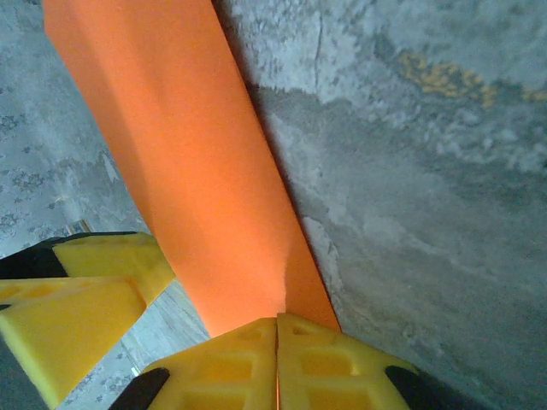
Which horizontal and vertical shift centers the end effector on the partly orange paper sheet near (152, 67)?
left 35 millimeters, up 67 millimeters
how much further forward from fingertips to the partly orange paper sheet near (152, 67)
32 millimeters
